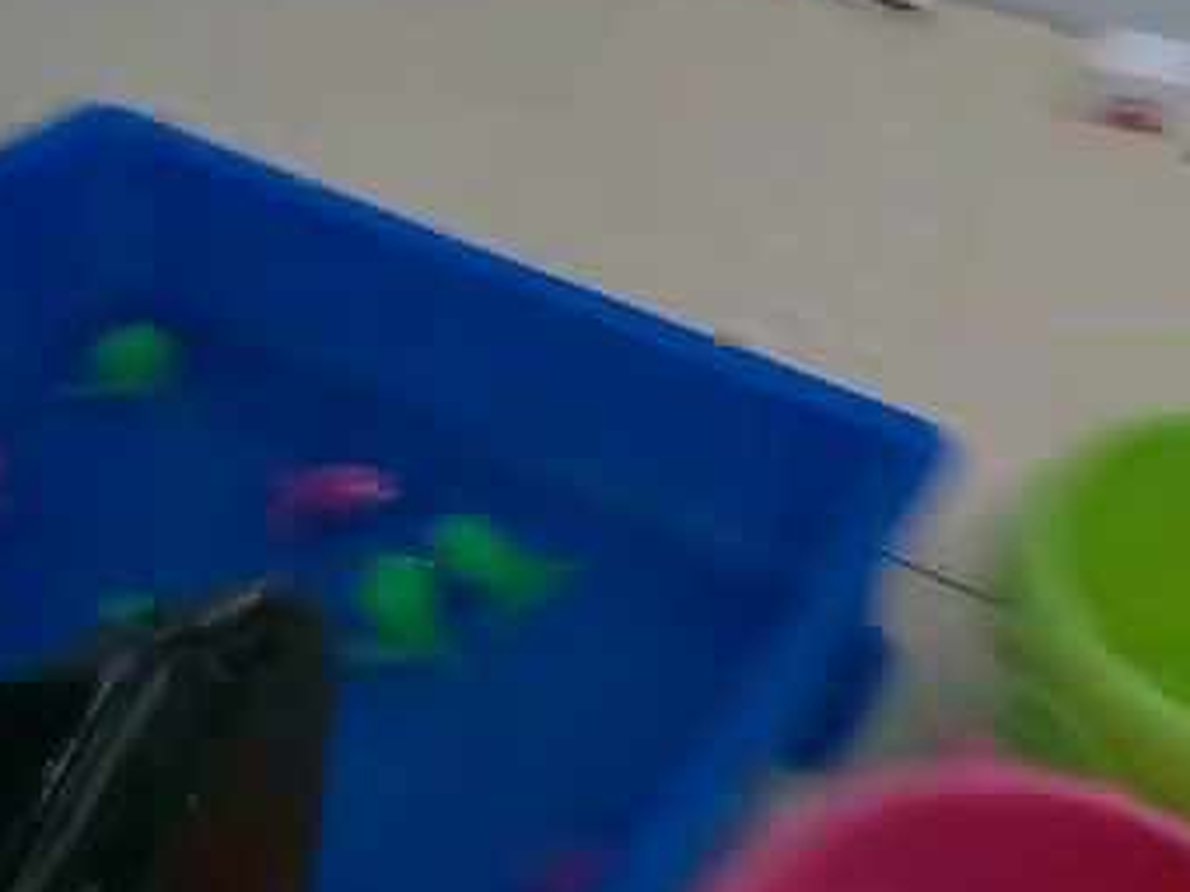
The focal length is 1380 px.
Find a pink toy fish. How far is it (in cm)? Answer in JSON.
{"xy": [313, 494], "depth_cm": 36.7}
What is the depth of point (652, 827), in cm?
23.9
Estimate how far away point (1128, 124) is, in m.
0.60
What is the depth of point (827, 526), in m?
0.34
